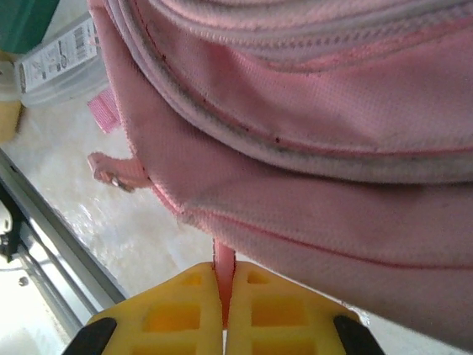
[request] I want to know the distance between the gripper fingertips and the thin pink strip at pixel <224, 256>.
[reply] 0.5 in
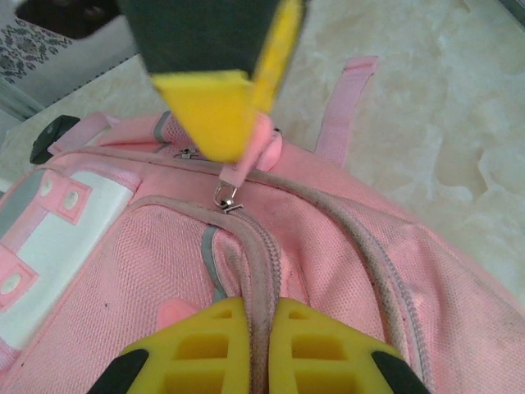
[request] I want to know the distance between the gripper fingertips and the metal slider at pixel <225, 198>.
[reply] 2.5 in
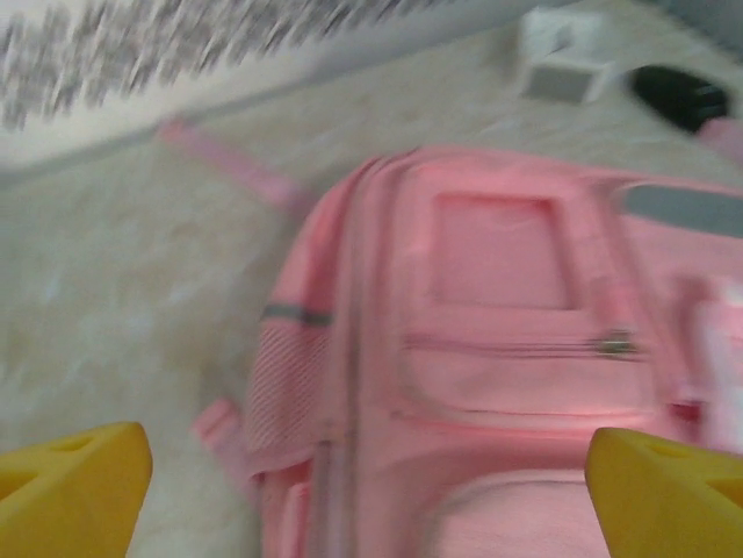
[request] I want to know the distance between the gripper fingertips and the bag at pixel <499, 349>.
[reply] 4.7 in
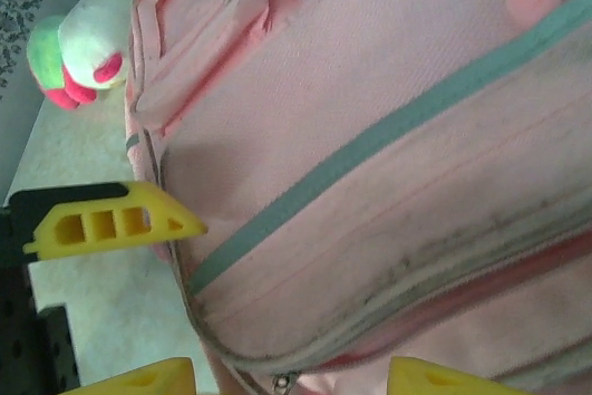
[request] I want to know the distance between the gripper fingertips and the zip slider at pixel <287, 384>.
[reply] 3.6 in
